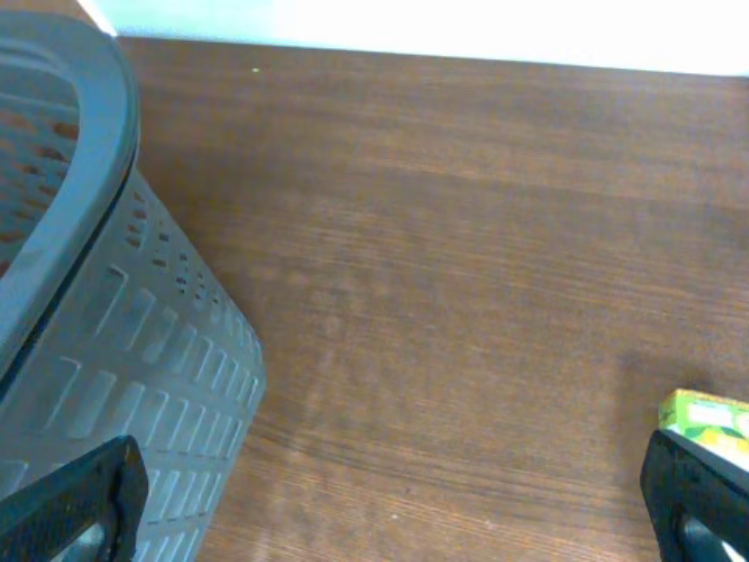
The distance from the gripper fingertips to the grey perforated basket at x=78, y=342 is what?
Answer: 13.8 centimetres
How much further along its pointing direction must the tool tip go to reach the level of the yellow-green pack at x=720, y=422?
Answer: 17.7 centimetres
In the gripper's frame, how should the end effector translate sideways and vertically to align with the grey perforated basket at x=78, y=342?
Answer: Left 11.1 centimetres and down 2.4 centimetres
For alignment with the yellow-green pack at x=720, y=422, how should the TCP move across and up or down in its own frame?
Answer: Right 20.5 centimetres and down 14.8 centimetres
